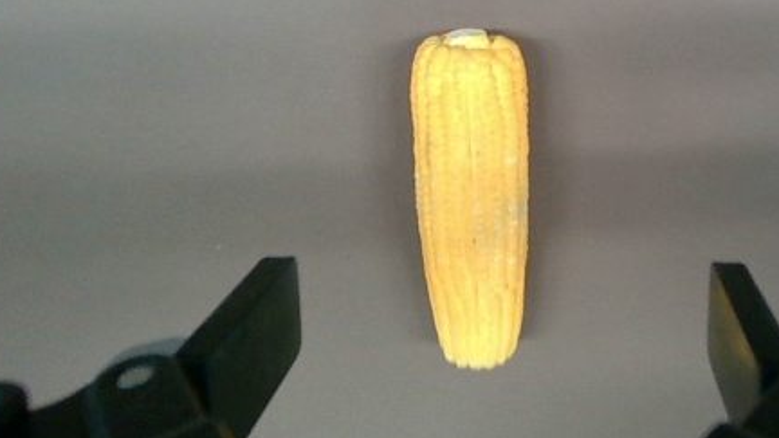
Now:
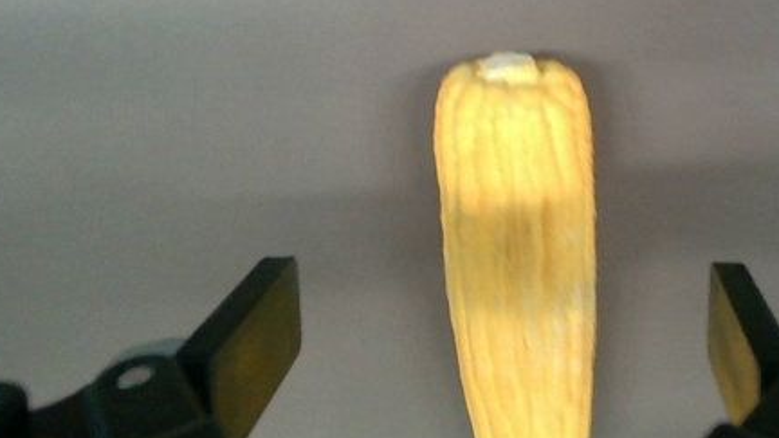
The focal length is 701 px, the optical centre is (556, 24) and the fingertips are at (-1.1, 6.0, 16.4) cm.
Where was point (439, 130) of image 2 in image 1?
[414, 81]
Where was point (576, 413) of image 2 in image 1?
[511, 297]
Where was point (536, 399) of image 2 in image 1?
[481, 284]
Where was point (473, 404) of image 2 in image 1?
[433, 288]
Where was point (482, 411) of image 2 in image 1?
[440, 294]
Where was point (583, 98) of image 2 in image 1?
[521, 61]
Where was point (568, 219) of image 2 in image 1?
[508, 148]
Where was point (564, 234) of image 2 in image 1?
[505, 160]
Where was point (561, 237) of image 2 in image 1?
[503, 162]
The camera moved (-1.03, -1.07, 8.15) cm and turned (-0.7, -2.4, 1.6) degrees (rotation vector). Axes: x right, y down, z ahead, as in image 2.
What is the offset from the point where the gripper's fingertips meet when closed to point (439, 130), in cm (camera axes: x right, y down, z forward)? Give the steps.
Same point in image 1: (414, 81)
Lens distortion: small
With the camera's turn undone = (414, 81) rotated by (0.7, 2.4, -1.6) degrees = (446, 75)
Disparity in y = 75 - 130 = -55 px
Pixels from centre = 75 - 24 = 51 px
Depth = (focal length * move down - pixels from centre * move ahead) / disparity = (701 * (-1.07) - 51 * 8.15) / (-55) = (-750.07 - 415.65) / (-55) = -1165.72 / (-55) = 21.2 cm
Right of the camera = (x - centre x) * depth / focal length = (439 - 556) * 21.2 / 701 = -3.5 cm
Down from the camera = (y - centre y) * depth / focal length = (130 - 24) * 21.2 / 701 = 3.2 cm
Offset = (right, down, depth) - fingertips = (-3.5, 3.2, 21.2) - (-1.1, 6.0, 16.4) = (-2.4, -2.8, 4.8) cm
Would the fingertips close on that exact spot? no
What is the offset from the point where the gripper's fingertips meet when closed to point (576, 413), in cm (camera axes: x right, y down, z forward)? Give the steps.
Same point in image 1: (511, 297)
Lens distortion: small
With the camera's turn undone = (511, 297) rotated by (0.7, 2.4, -1.6) degrees = (548, 287)
Disparity in y = 287 - 413 = -126 px
Pixels from centre = 287 - 24 = 263 px
Depth = (focal length * move down - pixels from centre * move ahead) / disparity = (701 * (-1.07) - 263 * 8.15) / (-126) = (-750.07 - 2143.45) / (-126) = -2893.52 / (-126) = 23.0 cm
Right of the camera ≈ 0.7 cm
Down from the camera ≈ 13.0 cm
Offset = (right, down, depth) - fingertips = (0.7, 13.0, 23.0) - (-1.1, 6.0, 16.4) = (1.8, 7.0, 6.6) cm
Would the fingertips close on that exact spot? no
